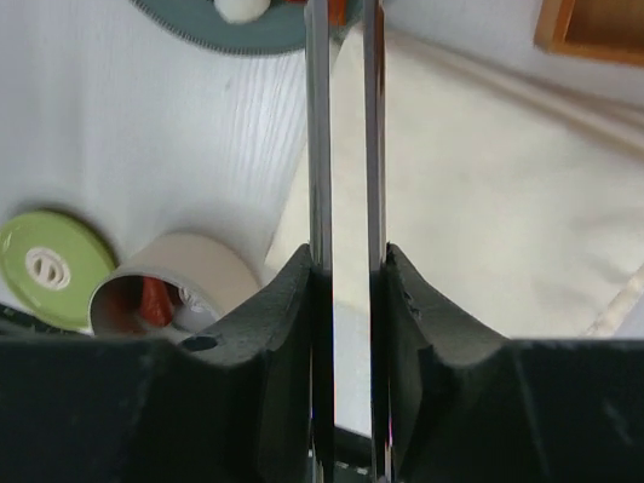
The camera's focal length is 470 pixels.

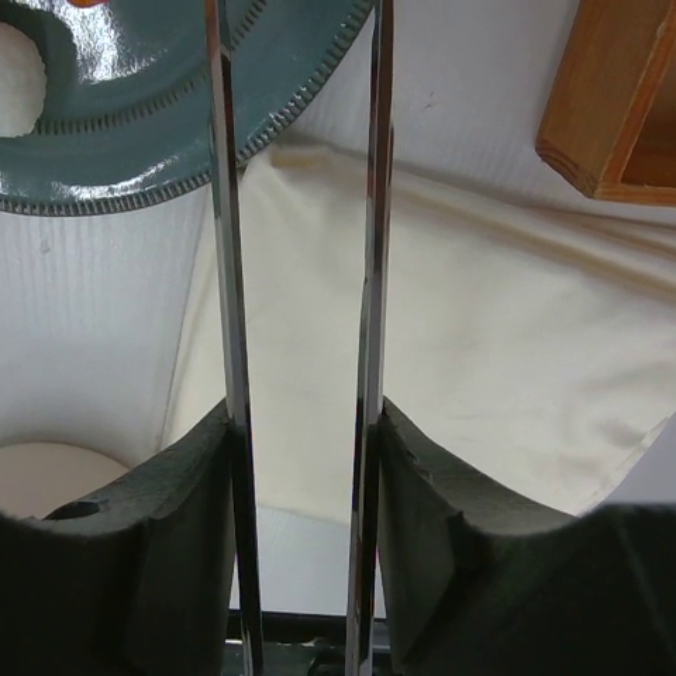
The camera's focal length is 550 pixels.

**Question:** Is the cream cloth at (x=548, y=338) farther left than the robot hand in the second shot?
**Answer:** no

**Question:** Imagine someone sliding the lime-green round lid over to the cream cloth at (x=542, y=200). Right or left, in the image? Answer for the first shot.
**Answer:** right

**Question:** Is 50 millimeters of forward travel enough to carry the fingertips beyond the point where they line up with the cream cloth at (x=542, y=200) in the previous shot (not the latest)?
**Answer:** no

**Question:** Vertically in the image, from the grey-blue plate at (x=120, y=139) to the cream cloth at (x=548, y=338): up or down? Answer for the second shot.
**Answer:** down

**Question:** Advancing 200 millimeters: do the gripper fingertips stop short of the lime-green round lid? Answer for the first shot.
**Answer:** no

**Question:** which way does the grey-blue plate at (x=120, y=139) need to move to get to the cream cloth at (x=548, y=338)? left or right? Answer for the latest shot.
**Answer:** right

